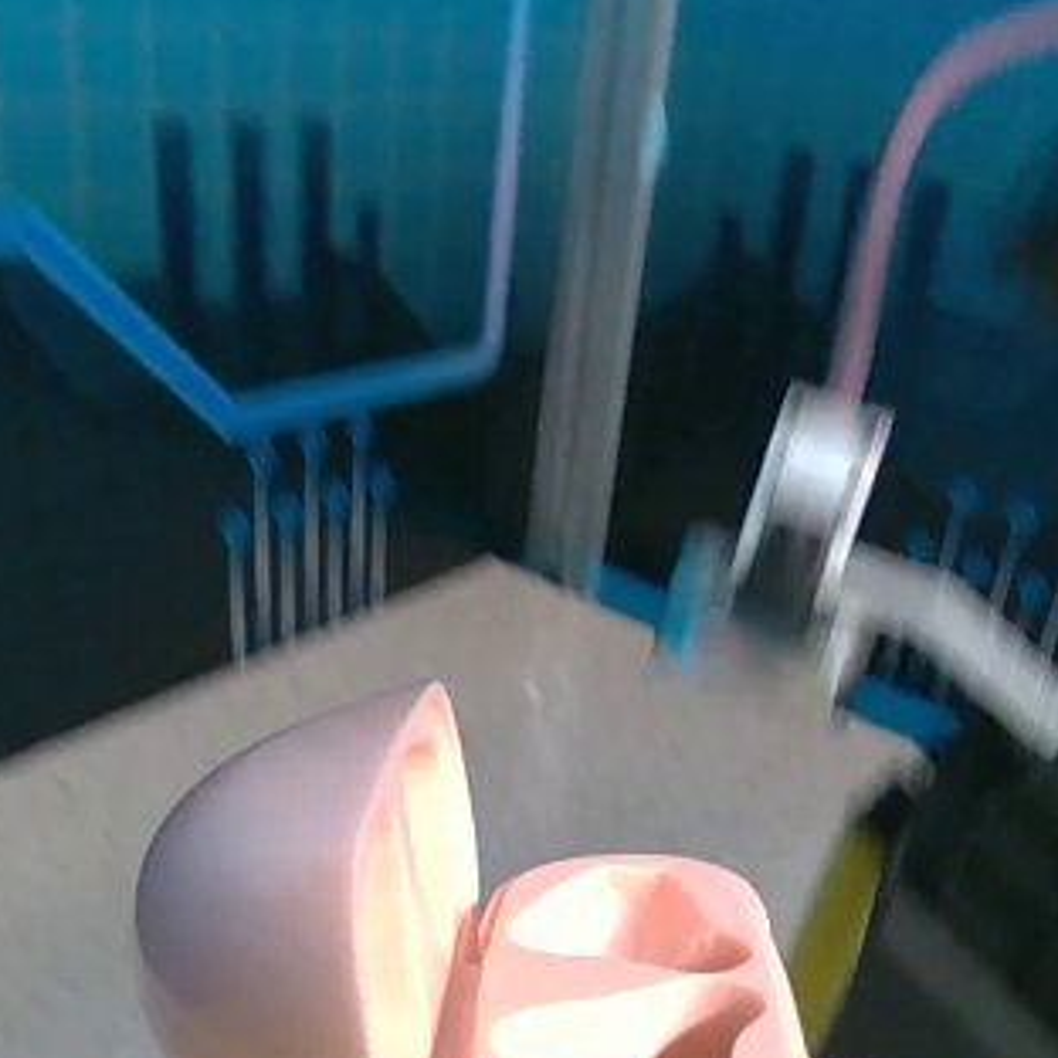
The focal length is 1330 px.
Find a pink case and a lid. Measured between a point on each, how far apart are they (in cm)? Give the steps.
Pink case: at (595, 1029), depth ≈ 7.9 cm
Lid: at (306, 886), depth ≈ 7.1 cm
Offset across the image ≈ 1.8 cm
Depth offset = 7.9 - 7.1 = 0.8 cm
Distance = sqrt(offset across the image^2 + depth offset^2) = sqrt(1.8^2 + 0.8^2) = 2.0 cm
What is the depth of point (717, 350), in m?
0.851
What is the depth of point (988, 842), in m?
0.215
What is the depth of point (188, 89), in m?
0.598
